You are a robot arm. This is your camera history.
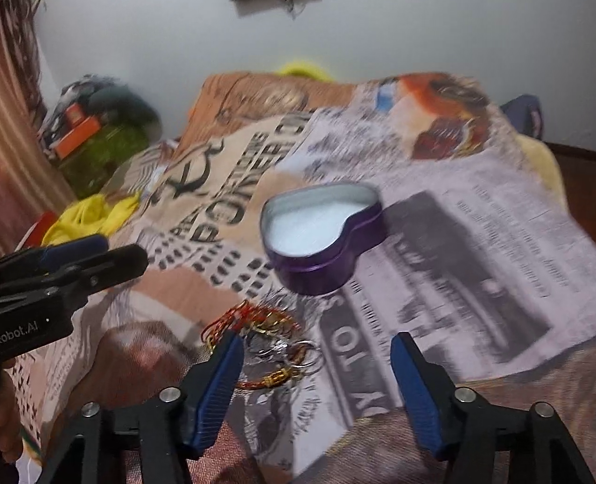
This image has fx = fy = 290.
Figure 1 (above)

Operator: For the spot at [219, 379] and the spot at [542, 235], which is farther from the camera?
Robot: The spot at [542, 235]
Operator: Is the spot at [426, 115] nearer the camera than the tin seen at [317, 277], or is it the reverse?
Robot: The tin seen at [317, 277]
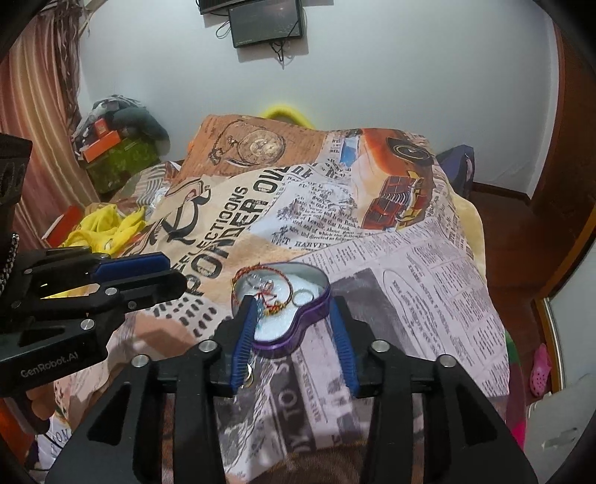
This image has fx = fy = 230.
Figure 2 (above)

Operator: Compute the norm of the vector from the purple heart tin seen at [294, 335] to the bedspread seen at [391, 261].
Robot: 14.8 centimeters
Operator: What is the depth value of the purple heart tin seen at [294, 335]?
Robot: 19.2 centimeters
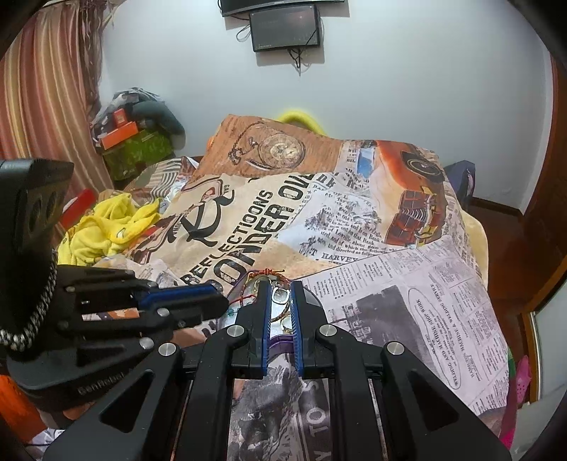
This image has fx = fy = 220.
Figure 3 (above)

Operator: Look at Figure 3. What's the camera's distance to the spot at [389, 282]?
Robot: 23.2 centimeters
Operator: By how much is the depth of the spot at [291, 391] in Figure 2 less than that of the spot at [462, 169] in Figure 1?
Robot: 10.5 centimeters
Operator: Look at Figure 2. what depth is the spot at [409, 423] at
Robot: 4.1 centimeters
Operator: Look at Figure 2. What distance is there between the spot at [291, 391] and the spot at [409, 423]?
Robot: 15.0 centimeters
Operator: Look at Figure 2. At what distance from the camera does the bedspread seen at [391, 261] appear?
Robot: 25.8 centimeters
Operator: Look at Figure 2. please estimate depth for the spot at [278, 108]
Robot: 120.9 centimeters
